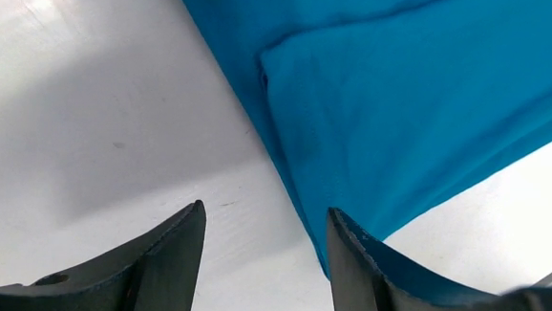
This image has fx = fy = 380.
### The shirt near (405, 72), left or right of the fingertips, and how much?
6.7 cm to the right or so.

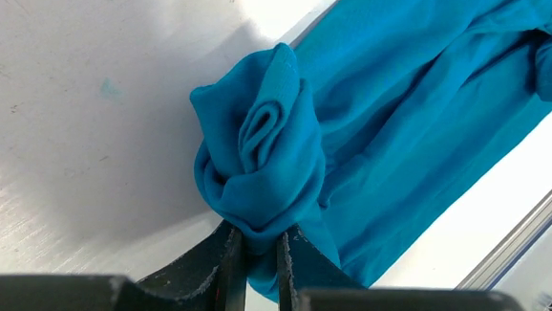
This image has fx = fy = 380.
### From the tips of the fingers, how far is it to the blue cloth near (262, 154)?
The gap is 4.1 cm.

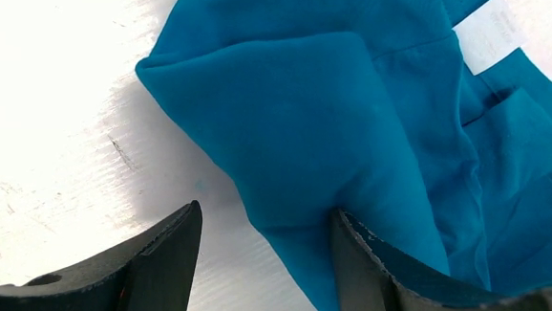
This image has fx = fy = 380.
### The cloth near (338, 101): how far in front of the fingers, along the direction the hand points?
2.2 cm or so.

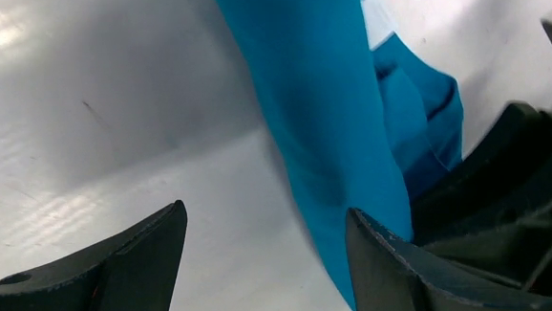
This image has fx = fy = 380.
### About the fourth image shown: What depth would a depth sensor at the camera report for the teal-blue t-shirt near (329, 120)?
I'd say 16.4 cm.

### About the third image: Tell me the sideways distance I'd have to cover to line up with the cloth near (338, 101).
Should be 2.6 cm to the right.

